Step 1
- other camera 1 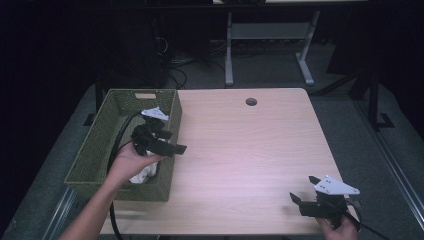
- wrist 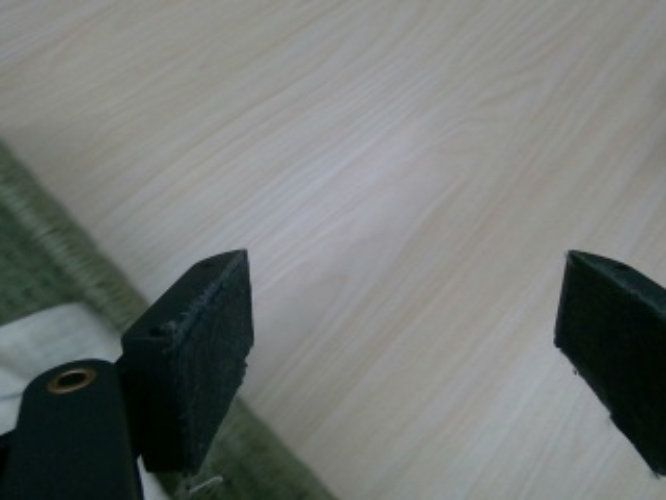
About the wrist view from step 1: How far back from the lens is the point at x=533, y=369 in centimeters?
approximately 26.5 cm

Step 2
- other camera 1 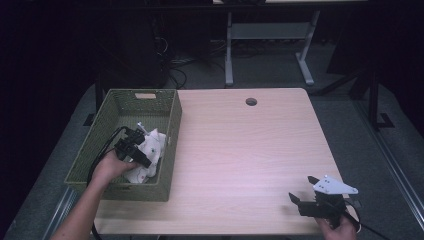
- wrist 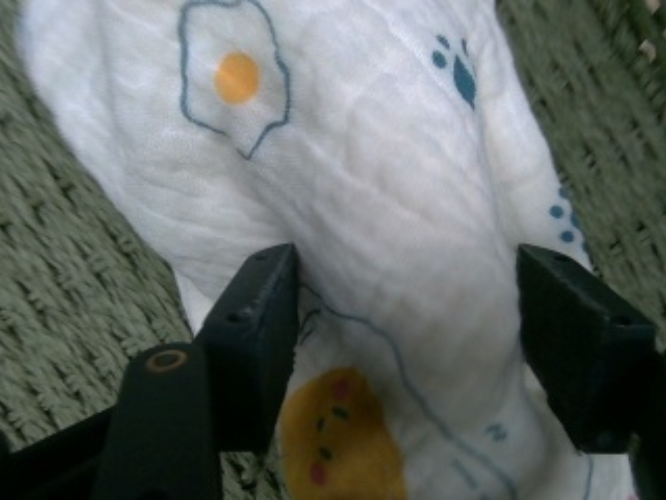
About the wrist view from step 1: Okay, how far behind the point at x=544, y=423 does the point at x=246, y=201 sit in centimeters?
approximately 4.4 cm

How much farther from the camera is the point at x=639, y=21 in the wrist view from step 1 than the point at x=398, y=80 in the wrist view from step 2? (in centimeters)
32.0 cm

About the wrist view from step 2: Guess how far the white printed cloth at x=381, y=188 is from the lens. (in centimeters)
approximately 8.3 cm

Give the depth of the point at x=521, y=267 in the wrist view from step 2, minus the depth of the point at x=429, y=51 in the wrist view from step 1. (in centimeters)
-27.1 cm

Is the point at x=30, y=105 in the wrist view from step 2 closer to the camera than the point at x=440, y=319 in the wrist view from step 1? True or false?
true

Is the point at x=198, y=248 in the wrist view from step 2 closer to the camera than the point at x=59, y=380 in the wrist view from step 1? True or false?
false

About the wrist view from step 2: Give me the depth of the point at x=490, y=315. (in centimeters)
approximately 8.3 cm

